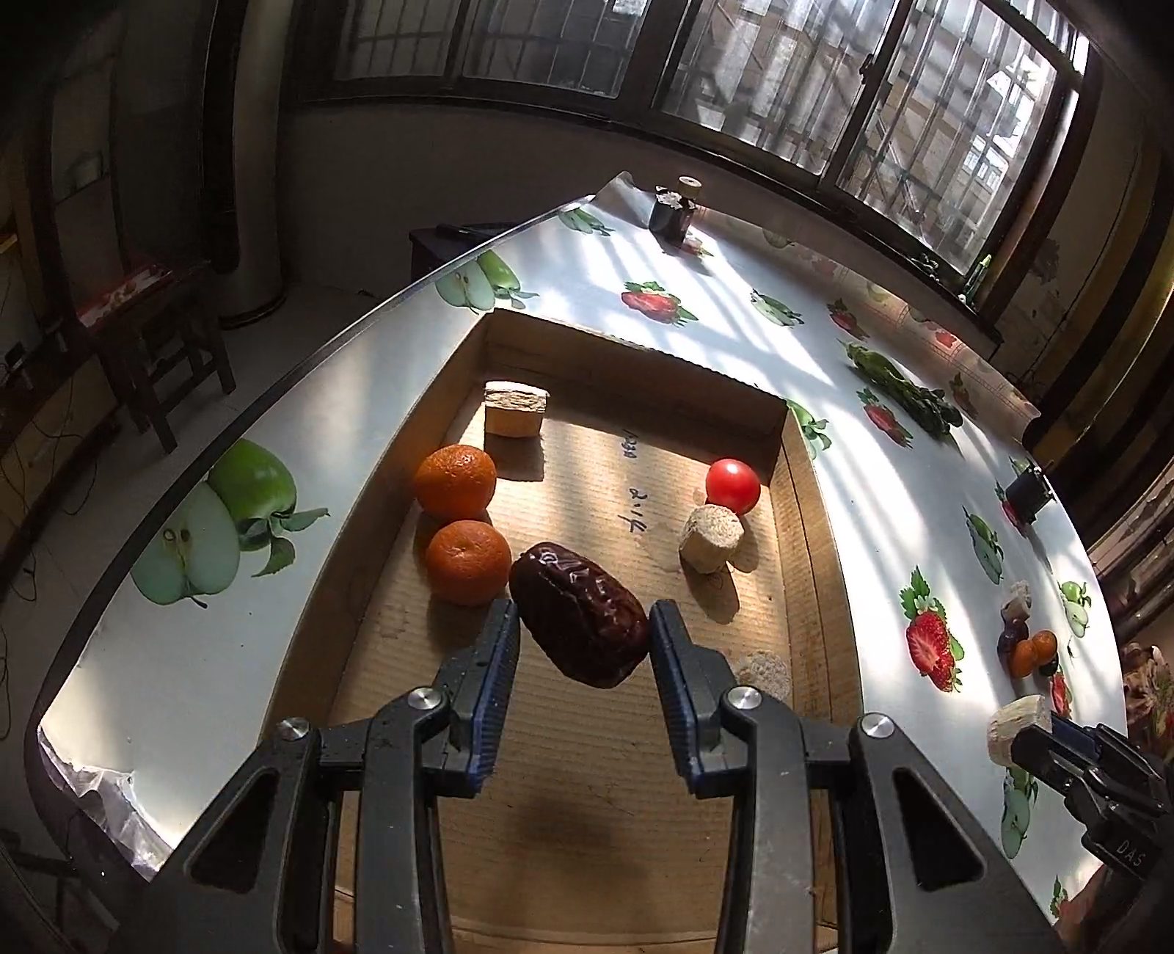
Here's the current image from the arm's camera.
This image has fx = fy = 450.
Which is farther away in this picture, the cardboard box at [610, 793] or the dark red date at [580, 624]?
the cardboard box
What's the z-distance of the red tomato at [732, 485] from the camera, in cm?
22.4 centimeters
